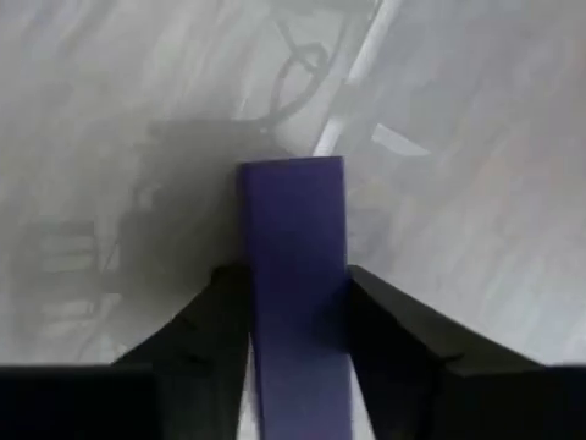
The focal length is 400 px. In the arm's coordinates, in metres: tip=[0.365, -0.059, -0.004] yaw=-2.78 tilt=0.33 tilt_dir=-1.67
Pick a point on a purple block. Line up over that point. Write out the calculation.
Purple block: at (293, 245)
Spot straight below the gripper: (287, 288)
Error right in the picture ~ -0.003 m
Error up in the picture ~ 0.014 m
Picture right, in the arm's axes = (cos(yaw), sin(yaw)) = (cos(-2.78), sin(-2.78)) = (-0.935, -0.354)
Picture up, in the arm's axes = (-sin(yaw), cos(yaw)) = (0.354, -0.935)
Move = error right * picture right + error up * picture up = -0.003 * (-0.935, -0.354) + 0.014 * (0.354, -0.935) = (0.008, -0.012) m
Target = tip + move = (0.365, -0.059) + (0.008, -0.012) = (0.373, -0.071) m
Distance to move = sqrt(0.008**2 + (-0.012)**2) = 0.014 m
Lined up to begin with (within 0.02 m)? 0.014 < 0.02, so yes
